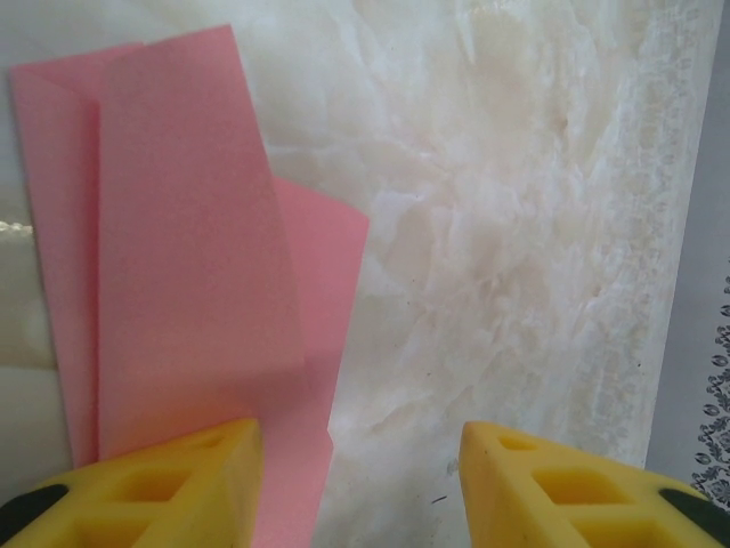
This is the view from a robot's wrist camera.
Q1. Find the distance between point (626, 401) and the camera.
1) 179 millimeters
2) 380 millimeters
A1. 2)

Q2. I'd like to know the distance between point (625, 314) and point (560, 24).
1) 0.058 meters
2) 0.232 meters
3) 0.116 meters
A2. 2)

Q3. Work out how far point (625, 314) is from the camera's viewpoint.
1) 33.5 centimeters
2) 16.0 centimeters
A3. 1)

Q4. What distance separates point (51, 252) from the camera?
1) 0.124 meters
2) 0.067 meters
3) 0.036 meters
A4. 2)

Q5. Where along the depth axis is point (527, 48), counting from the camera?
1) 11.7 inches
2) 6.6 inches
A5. 2)

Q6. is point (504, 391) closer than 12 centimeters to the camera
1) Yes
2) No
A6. 2)

